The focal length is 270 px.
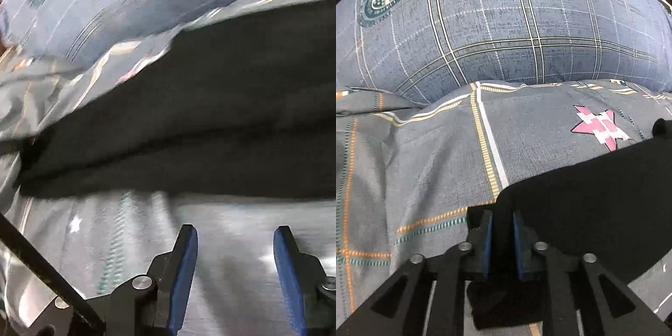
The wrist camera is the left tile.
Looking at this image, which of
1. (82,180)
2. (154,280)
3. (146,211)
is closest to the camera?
(154,280)

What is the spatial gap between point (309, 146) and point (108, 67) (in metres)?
0.400

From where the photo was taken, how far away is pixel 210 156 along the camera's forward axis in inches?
6.82

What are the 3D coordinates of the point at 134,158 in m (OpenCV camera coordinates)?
(-0.028, -0.007, 0.218)

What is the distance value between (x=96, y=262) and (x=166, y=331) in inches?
5.89

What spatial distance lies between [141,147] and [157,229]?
6.9 cm

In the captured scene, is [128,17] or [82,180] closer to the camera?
[82,180]

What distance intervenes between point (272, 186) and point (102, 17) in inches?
18.87

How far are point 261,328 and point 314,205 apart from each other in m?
0.073

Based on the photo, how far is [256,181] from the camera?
151 mm

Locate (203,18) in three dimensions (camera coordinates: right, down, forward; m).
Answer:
(0.044, -0.226, 0.357)

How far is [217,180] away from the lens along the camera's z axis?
0.166m

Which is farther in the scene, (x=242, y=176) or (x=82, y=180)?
(x=82, y=180)

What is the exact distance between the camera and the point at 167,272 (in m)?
0.091

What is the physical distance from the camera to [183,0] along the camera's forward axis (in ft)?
1.264

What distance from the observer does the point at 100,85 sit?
0.408 meters

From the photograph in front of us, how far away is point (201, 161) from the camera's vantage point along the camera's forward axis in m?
0.176

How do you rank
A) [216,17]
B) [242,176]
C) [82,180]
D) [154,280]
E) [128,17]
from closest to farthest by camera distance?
[154,280]
[242,176]
[82,180]
[216,17]
[128,17]

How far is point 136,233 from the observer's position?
0.620 ft

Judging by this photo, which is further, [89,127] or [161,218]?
[89,127]

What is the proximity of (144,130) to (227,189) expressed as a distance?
86 mm

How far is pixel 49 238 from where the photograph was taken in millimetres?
262

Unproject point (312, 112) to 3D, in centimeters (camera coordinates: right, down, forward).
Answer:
(8.2, -3.3, 13.5)
